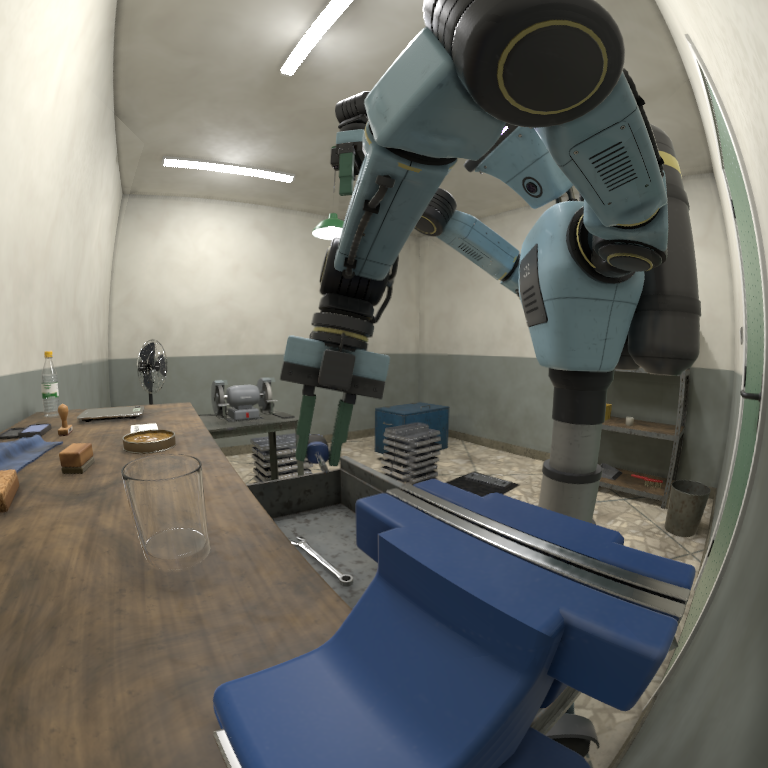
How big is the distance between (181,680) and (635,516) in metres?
2.71

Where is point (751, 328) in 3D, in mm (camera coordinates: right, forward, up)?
(1334, 778, 201)

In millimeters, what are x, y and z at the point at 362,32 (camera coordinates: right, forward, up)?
(-105, 1126, 1721)

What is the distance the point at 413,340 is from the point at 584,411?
4.27 m

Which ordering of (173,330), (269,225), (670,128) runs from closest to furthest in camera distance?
(670,128)
(173,330)
(269,225)

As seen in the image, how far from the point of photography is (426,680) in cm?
8.8

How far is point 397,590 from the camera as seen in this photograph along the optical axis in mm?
119

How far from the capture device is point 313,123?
1.97m

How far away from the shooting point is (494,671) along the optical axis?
0.08 meters

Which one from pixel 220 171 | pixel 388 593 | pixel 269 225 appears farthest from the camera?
pixel 269 225

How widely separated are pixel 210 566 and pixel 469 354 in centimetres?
405.9

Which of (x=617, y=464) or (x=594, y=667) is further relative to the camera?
(x=617, y=464)

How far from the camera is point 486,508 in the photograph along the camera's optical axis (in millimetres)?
150

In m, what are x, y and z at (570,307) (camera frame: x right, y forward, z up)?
(0.284, 0.480, 0.116)

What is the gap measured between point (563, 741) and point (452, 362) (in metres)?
4.11

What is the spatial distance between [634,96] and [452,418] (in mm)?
4361

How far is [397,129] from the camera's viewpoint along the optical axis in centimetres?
16.9

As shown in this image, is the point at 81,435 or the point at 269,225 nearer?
the point at 81,435

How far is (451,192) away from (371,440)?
295.1 centimetres

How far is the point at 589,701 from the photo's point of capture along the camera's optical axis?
68.5 centimetres

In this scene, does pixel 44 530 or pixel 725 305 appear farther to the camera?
pixel 725 305

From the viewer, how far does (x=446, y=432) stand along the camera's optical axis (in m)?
3.88

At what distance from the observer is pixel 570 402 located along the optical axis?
565 mm
